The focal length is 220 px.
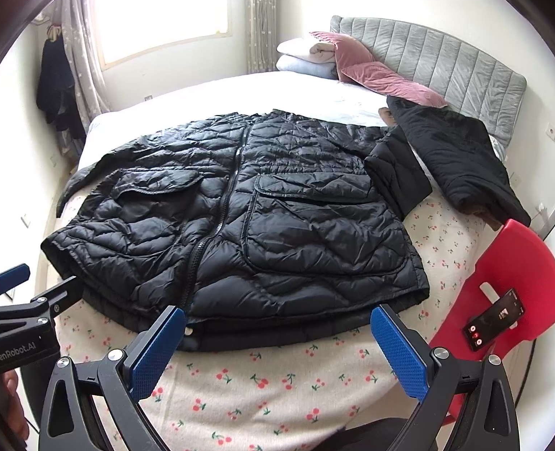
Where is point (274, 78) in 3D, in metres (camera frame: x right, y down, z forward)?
(-0.026, -1.057, 1.345)

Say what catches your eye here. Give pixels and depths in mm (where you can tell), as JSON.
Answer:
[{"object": "red chair", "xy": [512, 277]}, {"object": "pink cushion", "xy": [379, 75], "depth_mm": 1190}, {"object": "grey headboard", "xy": [440, 57]}]

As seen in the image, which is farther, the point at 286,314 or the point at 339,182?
the point at 339,182

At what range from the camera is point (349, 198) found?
30.7 cm

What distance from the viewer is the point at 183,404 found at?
15.5 centimetres

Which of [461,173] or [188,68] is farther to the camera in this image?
[188,68]

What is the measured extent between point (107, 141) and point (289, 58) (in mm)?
1607

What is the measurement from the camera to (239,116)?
62.5cm

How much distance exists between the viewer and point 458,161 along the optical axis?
0.36 m

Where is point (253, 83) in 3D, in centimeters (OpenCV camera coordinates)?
(-15.1, -92.0, 121.8)

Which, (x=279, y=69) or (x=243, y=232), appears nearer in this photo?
(x=243, y=232)

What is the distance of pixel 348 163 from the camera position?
1.376 feet

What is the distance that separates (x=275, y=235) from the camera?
24.2cm

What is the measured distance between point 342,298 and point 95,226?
1.157 feet

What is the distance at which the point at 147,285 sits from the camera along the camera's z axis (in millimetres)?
203

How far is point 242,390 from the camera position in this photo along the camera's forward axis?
17.2 cm

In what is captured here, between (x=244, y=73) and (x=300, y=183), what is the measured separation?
111.02 inches

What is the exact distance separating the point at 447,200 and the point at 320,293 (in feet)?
1.39
